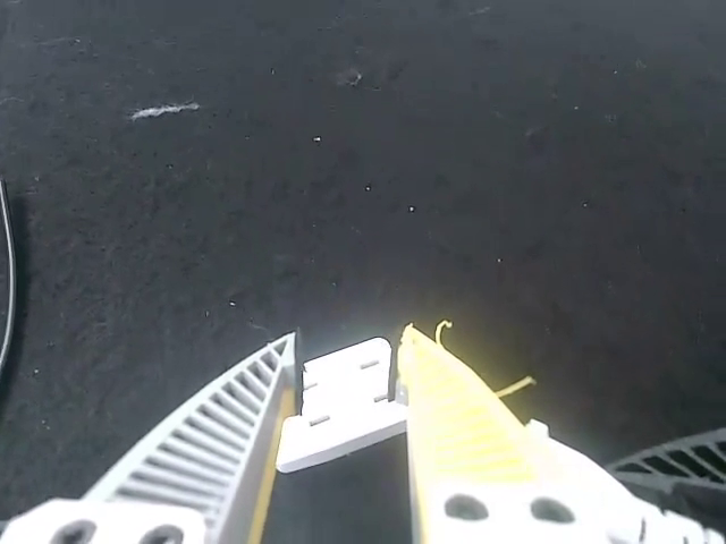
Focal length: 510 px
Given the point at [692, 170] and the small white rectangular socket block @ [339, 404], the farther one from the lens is the point at [692, 170].
